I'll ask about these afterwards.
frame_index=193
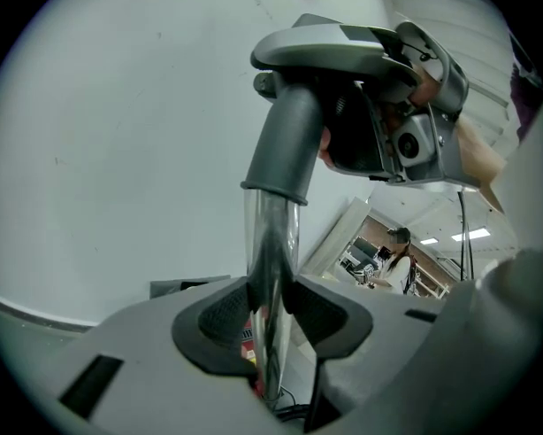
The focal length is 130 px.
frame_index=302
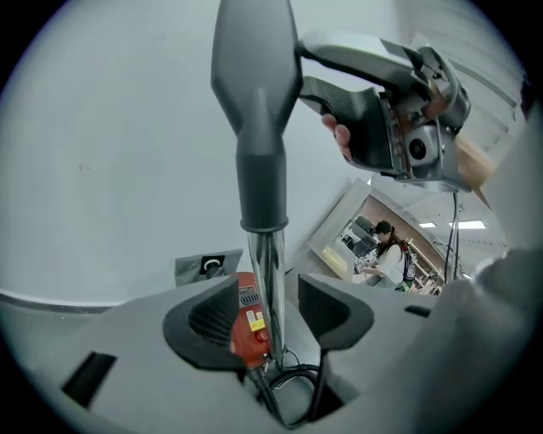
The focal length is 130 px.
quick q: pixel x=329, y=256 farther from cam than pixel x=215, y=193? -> Yes.
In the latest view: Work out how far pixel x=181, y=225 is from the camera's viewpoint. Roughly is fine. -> Approx. 29 cm.
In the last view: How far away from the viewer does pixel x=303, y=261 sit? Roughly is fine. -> Approx. 104 cm.
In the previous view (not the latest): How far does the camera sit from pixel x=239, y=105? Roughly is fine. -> Approx. 20 cm.
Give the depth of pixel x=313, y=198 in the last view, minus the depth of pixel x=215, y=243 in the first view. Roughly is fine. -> 31 cm.
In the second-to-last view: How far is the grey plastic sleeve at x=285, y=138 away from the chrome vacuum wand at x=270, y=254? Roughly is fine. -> Approx. 8 cm.
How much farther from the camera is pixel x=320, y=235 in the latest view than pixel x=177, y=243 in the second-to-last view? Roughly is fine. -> 70 cm.
